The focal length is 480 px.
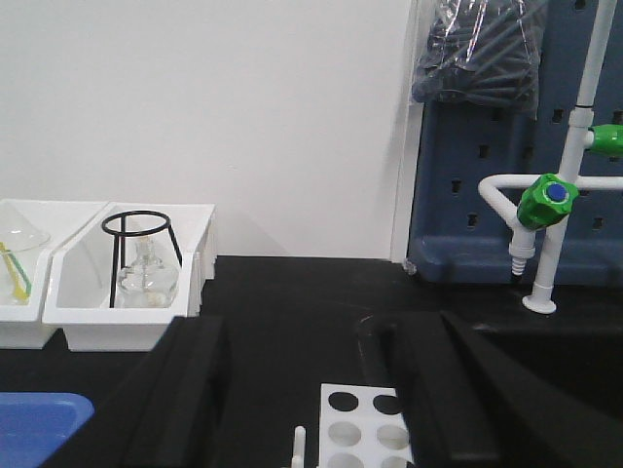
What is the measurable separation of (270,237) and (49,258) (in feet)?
1.127

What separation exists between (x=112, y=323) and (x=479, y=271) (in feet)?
1.617

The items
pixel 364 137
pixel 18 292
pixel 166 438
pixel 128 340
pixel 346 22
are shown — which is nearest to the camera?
pixel 166 438

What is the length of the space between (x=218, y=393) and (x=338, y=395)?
291 mm

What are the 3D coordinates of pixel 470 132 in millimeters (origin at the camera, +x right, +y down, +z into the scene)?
(234, -135, 721)

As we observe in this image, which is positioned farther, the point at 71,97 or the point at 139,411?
the point at 71,97

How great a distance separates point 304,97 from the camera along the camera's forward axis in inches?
28.70

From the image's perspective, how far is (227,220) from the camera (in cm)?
79.6

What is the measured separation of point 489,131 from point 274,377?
46.9cm

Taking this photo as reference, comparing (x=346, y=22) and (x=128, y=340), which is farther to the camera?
(x=346, y=22)

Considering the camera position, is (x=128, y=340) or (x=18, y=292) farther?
(x=18, y=292)

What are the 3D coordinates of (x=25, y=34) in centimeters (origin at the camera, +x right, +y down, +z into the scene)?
(-40.8, -26.9, 69.2)

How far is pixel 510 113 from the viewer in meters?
0.711

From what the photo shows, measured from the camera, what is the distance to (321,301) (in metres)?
0.686

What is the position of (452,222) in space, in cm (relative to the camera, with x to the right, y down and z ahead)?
(22.1, -0.1, 77.2)

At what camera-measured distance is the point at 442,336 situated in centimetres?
10.9

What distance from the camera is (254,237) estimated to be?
0.808m

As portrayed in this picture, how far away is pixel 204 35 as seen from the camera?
69.7cm

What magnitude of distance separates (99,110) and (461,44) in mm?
525

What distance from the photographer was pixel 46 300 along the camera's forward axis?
53.5 centimetres

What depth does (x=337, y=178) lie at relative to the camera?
0.774 m

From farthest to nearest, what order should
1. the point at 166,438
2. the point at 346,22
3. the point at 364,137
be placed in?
the point at 364,137 > the point at 346,22 > the point at 166,438

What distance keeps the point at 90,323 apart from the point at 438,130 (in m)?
0.528
